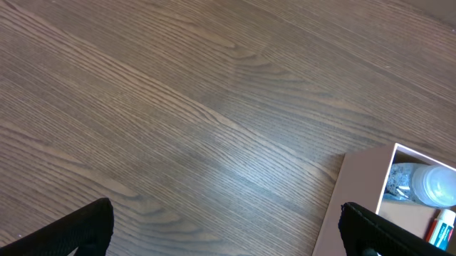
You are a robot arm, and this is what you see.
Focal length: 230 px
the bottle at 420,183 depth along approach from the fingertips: 121 mm
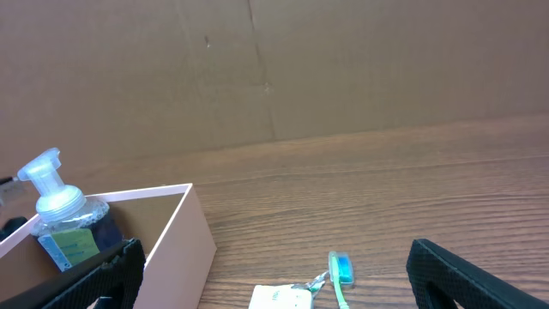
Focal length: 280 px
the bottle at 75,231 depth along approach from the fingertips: 162 mm
